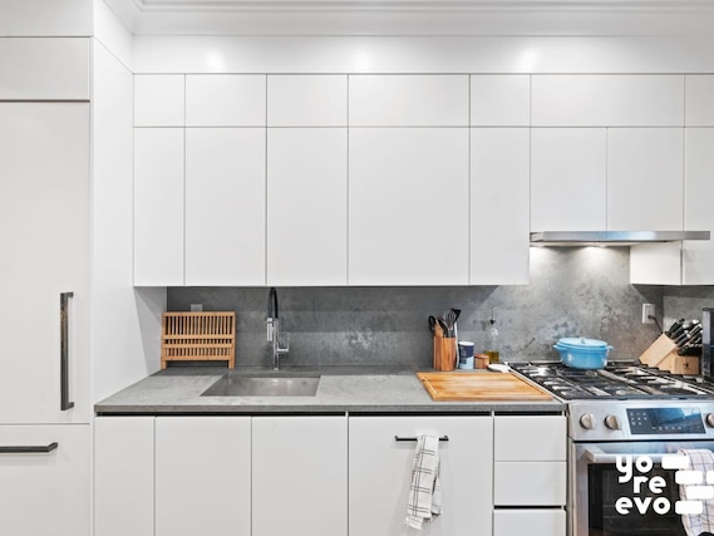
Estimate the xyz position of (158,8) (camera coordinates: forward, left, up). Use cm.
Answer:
(217, 92, 120)

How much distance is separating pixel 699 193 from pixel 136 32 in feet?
9.06

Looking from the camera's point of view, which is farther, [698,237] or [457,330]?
[457,330]

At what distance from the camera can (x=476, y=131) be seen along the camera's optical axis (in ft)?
7.25

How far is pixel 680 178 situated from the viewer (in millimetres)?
2211

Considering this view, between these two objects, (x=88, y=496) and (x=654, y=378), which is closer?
(x=88, y=496)

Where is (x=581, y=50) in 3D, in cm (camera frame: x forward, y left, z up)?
(222, -107, 103)

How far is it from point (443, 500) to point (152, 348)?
1.57m

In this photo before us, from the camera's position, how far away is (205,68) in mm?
2192

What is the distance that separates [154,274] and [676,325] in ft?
8.47

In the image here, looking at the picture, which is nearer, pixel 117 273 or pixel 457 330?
pixel 117 273

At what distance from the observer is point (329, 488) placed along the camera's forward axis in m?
1.86

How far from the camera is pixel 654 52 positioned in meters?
2.21

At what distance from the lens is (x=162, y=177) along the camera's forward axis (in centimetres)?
220

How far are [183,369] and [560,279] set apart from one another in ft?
6.89

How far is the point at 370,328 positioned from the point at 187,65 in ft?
5.23

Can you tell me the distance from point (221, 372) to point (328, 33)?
1.75 m

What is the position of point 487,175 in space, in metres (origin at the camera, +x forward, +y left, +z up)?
(2.21, -0.62, 0.44)

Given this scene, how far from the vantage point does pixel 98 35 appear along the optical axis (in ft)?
6.21

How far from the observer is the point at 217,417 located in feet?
6.11

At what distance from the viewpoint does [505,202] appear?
2.21m
